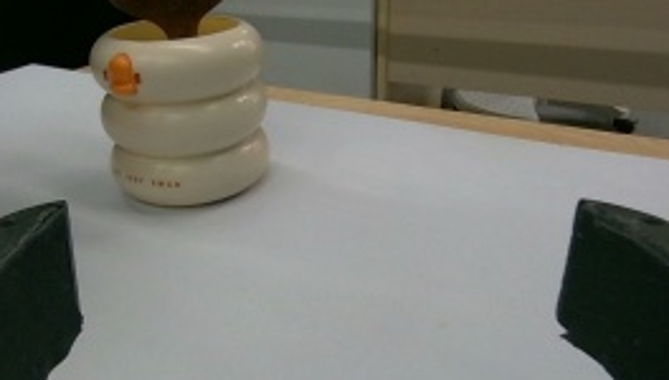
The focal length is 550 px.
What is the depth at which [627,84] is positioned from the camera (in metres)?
1.347

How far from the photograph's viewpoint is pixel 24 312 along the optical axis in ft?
0.238

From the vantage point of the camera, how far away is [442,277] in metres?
0.268

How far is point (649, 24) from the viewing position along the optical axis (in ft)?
4.153

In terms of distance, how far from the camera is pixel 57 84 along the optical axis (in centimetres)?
57.7

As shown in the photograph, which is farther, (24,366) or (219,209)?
(219,209)

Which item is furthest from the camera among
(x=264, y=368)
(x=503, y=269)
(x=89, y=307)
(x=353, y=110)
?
(x=353, y=110)

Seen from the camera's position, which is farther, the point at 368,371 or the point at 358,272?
the point at 358,272

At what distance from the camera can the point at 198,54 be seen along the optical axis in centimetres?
28.9

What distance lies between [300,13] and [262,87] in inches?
52.28

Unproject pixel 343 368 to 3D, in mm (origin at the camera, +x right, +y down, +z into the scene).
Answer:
(3, 69, 214)

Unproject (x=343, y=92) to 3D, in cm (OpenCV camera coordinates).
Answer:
(2.1, -28.8, 164.1)

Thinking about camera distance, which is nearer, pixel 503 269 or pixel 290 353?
pixel 290 353

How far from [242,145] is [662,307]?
272mm

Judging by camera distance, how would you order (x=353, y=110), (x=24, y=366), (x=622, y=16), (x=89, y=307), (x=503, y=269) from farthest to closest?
1. (x=622, y=16)
2. (x=353, y=110)
3. (x=503, y=269)
4. (x=89, y=307)
5. (x=24, y=366)

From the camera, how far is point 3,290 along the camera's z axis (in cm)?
6.8

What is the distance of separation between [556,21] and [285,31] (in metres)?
0.725

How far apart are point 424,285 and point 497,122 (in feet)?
0.892

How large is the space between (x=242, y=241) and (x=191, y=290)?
0.046 m

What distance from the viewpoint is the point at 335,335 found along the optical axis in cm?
23.1

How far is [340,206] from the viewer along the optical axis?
33.1 cm

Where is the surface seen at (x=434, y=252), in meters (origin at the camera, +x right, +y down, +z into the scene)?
(0.050, 0.031, 0.287)

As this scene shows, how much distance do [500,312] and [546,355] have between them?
2.7cm
